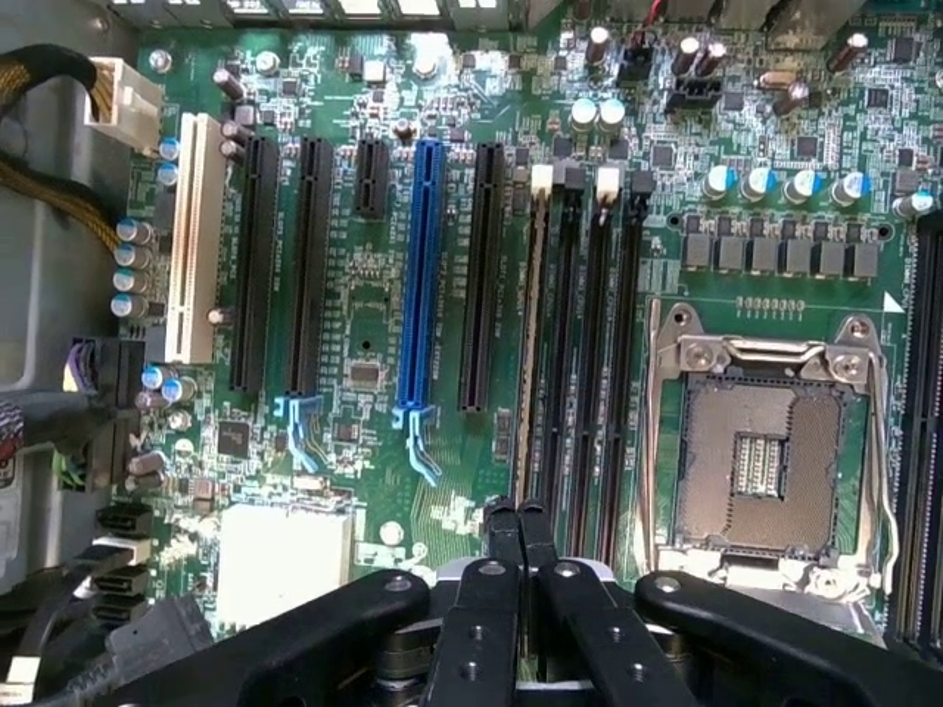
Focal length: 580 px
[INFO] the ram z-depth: 20 cm
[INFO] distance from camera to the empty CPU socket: 19 cm
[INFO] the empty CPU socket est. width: 5 cm
